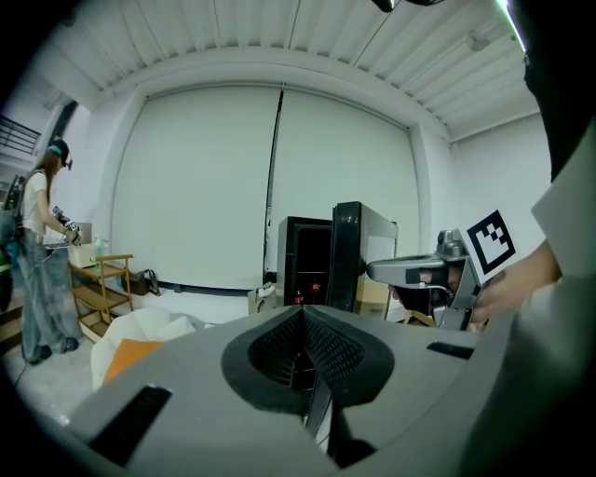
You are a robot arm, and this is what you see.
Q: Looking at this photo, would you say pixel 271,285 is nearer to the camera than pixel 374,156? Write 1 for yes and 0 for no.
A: 1
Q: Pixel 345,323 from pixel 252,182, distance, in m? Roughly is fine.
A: 1.19
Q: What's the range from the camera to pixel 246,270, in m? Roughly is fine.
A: 1.11
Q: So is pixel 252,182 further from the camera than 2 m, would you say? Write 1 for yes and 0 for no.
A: 0
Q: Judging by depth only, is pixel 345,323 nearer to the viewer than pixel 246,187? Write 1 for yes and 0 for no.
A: 1
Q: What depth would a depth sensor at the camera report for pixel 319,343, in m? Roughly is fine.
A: 0.08
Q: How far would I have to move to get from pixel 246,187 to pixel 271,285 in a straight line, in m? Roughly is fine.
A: 0.82
